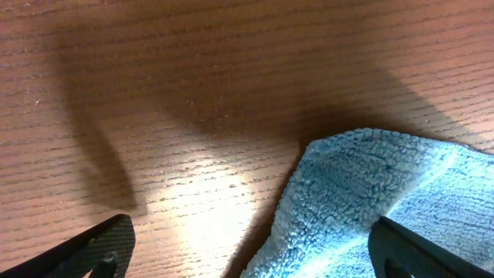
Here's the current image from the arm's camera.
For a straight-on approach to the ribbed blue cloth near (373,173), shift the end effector 5.1 cm right and 1.6 cm up.
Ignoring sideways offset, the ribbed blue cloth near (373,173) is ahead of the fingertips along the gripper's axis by 1.4 cm.
